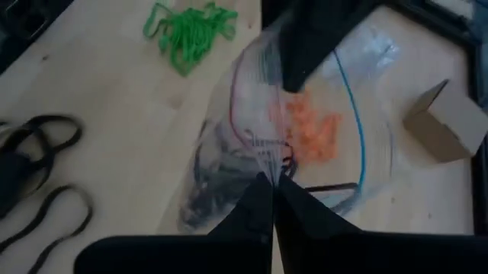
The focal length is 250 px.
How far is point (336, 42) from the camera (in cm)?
12.6
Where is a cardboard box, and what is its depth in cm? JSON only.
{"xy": [444, 121], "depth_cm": 39.7}
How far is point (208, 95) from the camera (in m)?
0.36
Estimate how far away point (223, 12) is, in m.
0.40
